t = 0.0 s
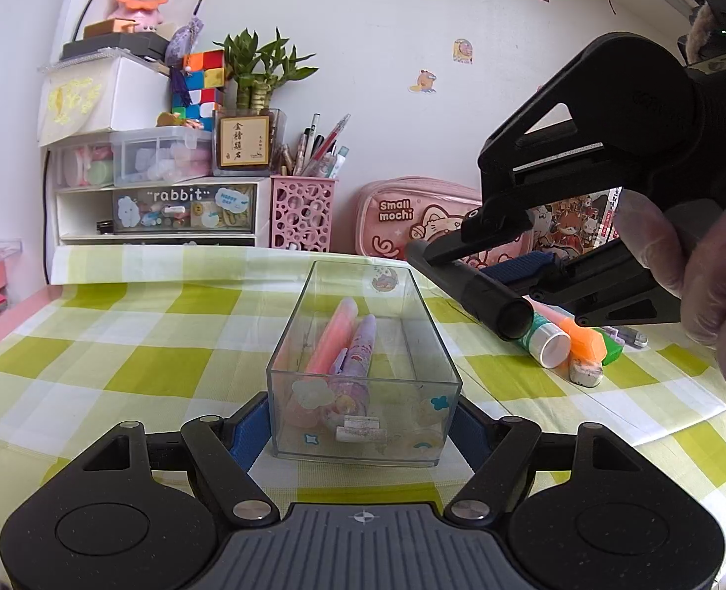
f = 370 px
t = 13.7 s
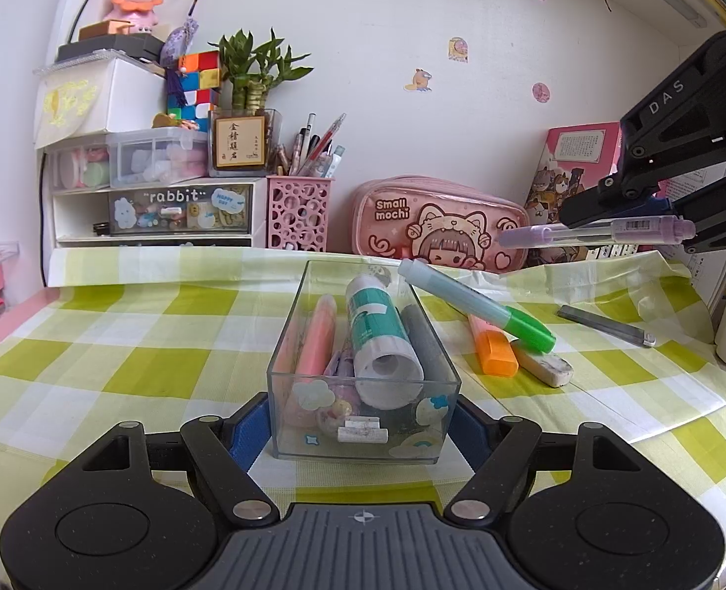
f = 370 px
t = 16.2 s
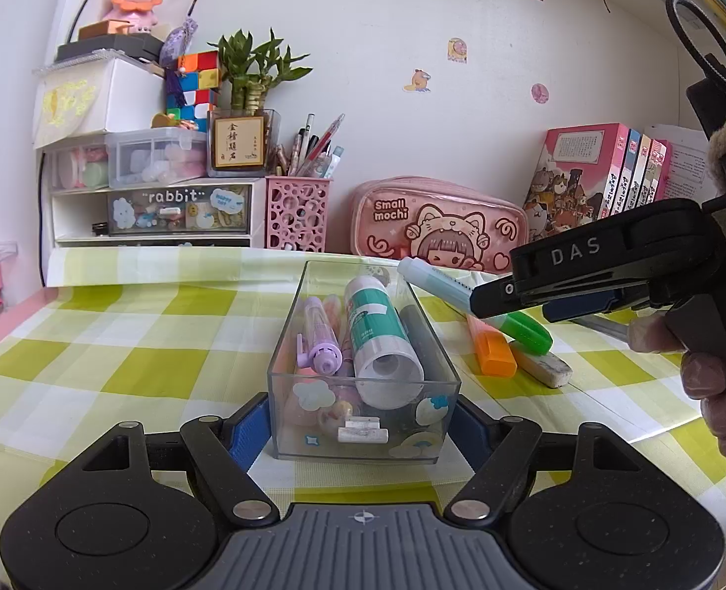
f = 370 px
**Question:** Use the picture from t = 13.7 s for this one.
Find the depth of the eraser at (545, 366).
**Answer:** Close to 218 millimeters.

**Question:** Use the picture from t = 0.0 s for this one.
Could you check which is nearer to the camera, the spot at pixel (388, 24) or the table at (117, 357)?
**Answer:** The table at (117, 357), I think.

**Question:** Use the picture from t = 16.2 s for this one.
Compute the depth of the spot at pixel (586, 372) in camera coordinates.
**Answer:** Close to 236 millimeters.

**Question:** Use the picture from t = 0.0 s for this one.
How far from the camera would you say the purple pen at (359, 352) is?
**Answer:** Around 205 millimeters.

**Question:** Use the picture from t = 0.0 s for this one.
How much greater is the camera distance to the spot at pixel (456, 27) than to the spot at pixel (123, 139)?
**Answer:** 145 millimeters, approximately.

